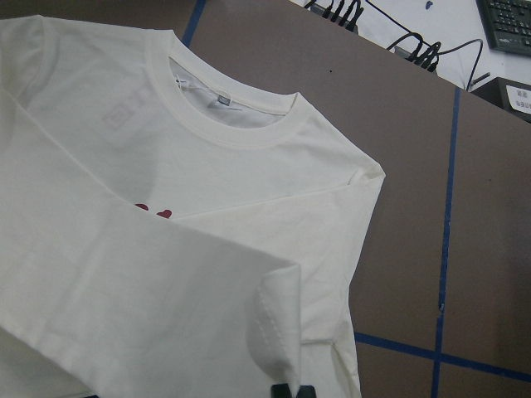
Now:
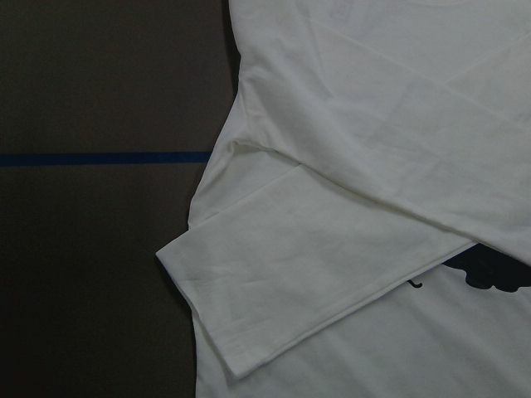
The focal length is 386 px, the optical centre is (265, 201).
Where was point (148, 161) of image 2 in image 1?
out of view
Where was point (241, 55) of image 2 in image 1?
out of view
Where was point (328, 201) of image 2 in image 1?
out of view
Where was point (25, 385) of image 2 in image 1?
out of view
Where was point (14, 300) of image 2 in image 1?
out of view
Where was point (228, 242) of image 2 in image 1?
out of view
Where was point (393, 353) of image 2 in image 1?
out of view
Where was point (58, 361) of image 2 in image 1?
out of view
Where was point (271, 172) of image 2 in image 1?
out of view
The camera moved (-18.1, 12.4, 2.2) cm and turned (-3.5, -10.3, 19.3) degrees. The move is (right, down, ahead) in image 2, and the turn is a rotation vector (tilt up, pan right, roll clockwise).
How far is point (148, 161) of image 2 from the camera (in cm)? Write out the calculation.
Match in image 1: out of view, so can't triangulate
Depth ~ 32.5 cm
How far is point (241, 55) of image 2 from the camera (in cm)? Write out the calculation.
Match in image 1: out of view, so can't triangulate
Depth ~ 36.2 cm
